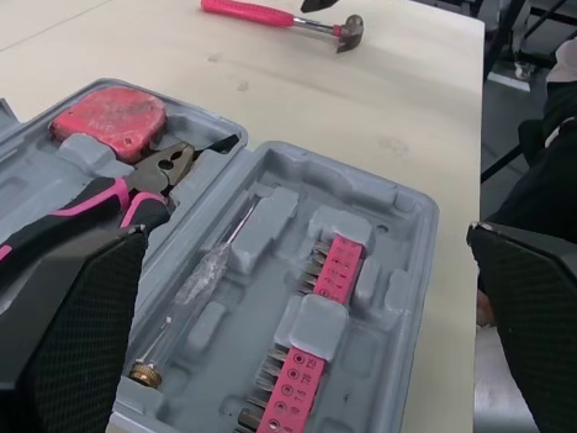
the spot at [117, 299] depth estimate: 0.085 m
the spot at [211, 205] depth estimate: 0.262 m
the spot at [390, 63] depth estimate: 0.482 m
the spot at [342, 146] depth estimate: 0.360 m
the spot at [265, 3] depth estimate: 0.559 m
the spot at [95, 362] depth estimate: 0.075 m
